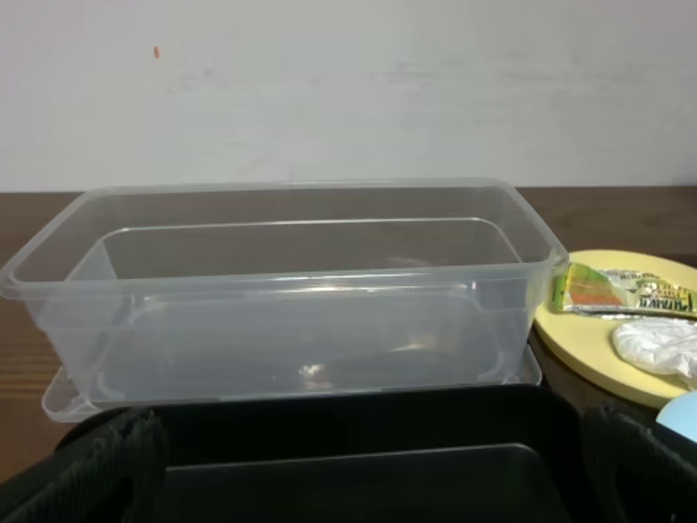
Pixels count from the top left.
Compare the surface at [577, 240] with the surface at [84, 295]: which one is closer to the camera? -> the surface at [84, 295]
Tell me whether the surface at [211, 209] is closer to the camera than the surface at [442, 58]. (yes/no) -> yes
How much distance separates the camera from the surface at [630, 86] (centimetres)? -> 54.5 cm
